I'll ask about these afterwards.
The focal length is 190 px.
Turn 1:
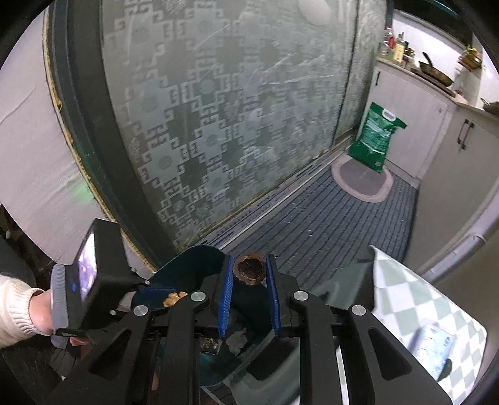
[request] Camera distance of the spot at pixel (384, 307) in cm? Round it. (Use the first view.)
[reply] I'd estimate 13 centimeters.
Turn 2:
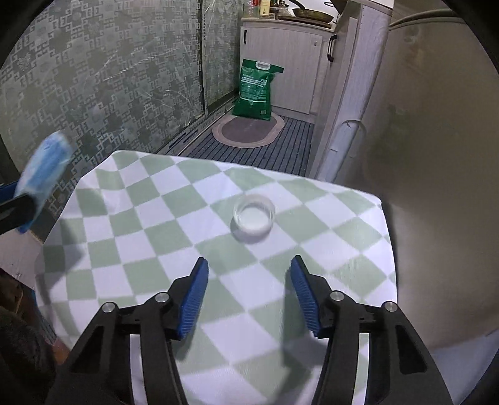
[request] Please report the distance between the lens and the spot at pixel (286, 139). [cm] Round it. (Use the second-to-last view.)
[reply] Roughly 58 centimeters.
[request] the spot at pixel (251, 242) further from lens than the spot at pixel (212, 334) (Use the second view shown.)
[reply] Yes.
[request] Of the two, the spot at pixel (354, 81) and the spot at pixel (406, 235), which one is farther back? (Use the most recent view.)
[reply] The spot at pixel (354, 81) is farther.
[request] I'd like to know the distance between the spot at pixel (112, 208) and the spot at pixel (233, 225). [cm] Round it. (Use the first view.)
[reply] Looks like 41 centimeters.
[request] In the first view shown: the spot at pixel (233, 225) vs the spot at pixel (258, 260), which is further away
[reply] The spot at pixel (233, 225) is the more distant one.
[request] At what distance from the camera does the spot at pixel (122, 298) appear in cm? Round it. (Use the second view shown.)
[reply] Depth: 10 centimeters.
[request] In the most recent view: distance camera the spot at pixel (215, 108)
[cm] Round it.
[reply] 107 centimeters or so.
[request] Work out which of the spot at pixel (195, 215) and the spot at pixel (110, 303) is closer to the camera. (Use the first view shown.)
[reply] The spot at pixel (110, 303), it seems.
